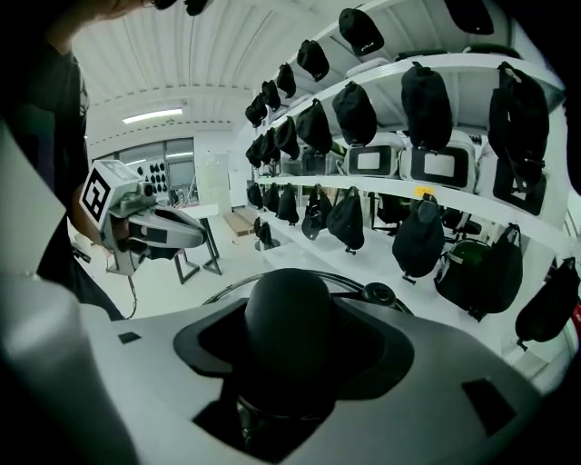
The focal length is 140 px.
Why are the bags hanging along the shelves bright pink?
The bags hanging along the shelves are black, not pink.

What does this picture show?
It shows a bright white room seen from a gripper's camera, with black bags hanging from long shelves and a person in dark clothing at the left.

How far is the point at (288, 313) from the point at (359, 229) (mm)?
Approx. 488 millimetres

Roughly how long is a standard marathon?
About 42 kilometres.

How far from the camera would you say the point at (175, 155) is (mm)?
Approx. 2905 millimetres

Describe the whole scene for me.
This is a wide, fisheye view of a bright room with white walls and a white ceiling. Long white shelves on the right have rows of black bags hanging from them, and on the left someone in dark clothing is beside a device with a black-and-white square marker. A grey and black gripper fills the bottom of the view.

